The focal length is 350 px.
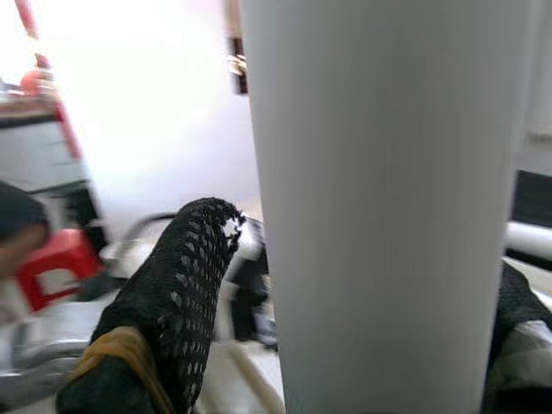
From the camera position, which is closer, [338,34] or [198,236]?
[338,34]

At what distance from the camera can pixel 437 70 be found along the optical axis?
4.0cm

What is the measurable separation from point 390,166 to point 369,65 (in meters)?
0.015

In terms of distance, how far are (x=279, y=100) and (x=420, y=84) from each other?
0.059ft

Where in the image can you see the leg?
(379, 197)

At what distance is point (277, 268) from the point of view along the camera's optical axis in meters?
0.061

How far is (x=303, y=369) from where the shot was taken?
63 mm

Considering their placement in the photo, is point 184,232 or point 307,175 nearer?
point 307,175

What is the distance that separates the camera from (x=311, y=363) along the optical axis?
0.061m

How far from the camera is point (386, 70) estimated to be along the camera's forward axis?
40mm

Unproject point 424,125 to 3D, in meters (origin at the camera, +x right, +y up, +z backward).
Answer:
(0.020, 0.010, -0.046)

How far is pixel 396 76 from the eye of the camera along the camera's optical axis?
0.041 metres

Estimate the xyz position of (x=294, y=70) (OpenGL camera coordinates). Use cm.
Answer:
(0.3, 1.7, -4.5)

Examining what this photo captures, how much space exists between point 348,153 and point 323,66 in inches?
0.50

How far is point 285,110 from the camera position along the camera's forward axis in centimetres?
4.8

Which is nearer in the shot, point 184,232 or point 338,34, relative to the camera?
point 338,34

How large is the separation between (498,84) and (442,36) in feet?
0.034

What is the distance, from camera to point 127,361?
5.8 cm
